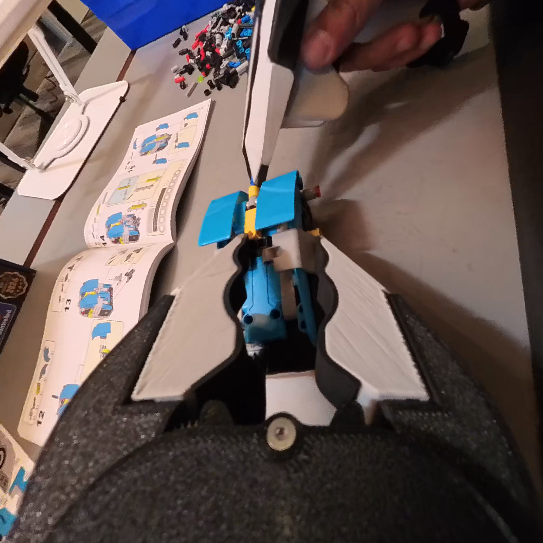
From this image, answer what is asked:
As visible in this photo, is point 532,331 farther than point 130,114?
No

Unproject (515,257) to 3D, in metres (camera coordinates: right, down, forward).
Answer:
(0.131, -0.007, 0.133)

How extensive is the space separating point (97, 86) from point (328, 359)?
0.626 metres

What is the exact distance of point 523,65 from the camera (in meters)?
0.149

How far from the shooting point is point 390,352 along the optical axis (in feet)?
0.234

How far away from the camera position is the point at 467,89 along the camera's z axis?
17.5 centimetres

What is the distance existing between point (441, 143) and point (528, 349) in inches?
5.32

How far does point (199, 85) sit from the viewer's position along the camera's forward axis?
0.338m

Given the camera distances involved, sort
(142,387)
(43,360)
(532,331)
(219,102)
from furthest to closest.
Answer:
(219,102) → (43,360) → (532,331) → (142,387)

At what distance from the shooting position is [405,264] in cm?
15.7

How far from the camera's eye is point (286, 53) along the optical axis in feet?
0.417

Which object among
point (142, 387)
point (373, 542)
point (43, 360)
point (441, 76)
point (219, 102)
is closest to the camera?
point (373, 542)

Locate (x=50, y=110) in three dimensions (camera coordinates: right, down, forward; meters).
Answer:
(-1.721, -1.266, 2.138)

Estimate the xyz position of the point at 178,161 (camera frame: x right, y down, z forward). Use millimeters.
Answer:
(-97, -117, 285)

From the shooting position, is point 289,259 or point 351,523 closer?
point 351,523

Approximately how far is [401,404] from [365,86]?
252 mm

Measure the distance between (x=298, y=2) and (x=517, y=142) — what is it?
0.142 m

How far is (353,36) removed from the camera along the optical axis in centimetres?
13.6

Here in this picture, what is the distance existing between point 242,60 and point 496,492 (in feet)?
1.300

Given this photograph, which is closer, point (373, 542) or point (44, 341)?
point (373, 542)

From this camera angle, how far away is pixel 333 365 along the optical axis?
0.229 feet

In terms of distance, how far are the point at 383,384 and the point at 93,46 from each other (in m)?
2.727

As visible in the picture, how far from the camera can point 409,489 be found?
44mm
